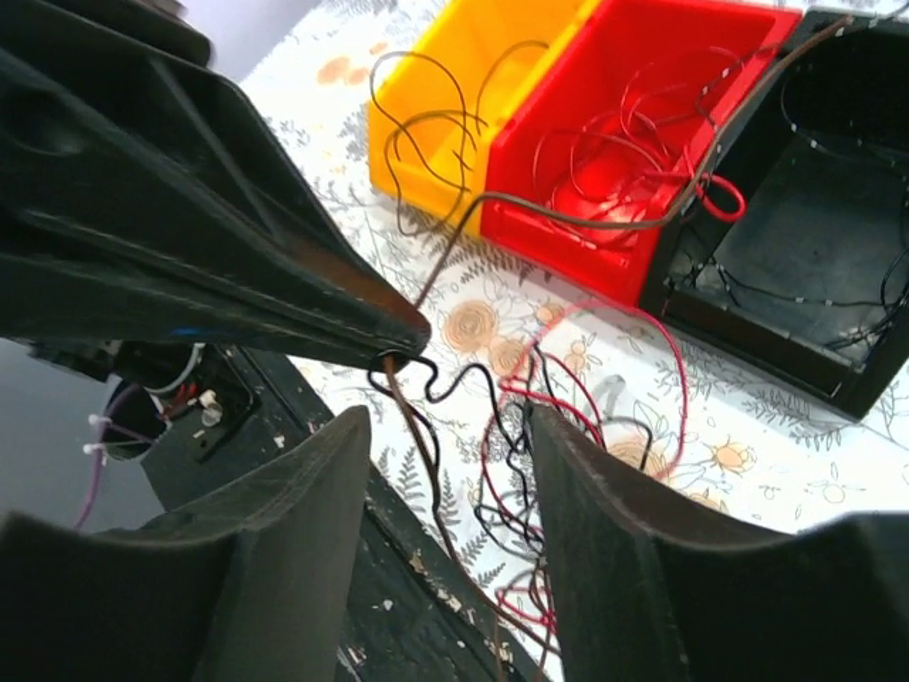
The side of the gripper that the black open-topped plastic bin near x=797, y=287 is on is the right.
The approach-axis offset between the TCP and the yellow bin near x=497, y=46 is 406 mm.
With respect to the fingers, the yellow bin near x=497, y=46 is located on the right.
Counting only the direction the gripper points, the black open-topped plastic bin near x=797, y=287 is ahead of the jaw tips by 147 mm.
